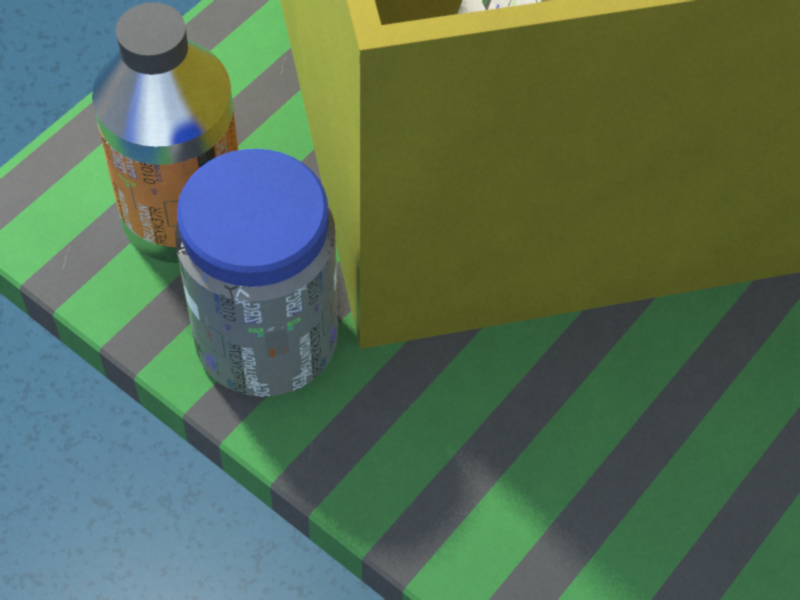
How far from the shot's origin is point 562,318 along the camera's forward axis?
74.8cm

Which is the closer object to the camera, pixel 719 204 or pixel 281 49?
pixel 719 204

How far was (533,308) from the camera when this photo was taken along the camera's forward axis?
0.739m

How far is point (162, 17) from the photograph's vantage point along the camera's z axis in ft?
2.167

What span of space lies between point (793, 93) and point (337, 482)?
0.873ft

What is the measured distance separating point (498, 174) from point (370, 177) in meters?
0.056

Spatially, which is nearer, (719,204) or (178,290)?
(719,204)

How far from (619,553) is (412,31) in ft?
0.876

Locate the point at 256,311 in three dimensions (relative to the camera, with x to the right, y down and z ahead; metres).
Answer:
(-0.061, 0.005, 0.648)

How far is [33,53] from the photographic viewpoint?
1.786 meters

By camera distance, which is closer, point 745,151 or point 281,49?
point 745,151

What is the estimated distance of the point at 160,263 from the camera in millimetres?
759

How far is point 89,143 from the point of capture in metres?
0.797

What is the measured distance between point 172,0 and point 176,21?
3.976ft

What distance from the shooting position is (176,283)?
2.472 feet

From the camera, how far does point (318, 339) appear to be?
2.277 feet

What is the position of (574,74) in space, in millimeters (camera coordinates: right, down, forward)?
(68, -87, 587)
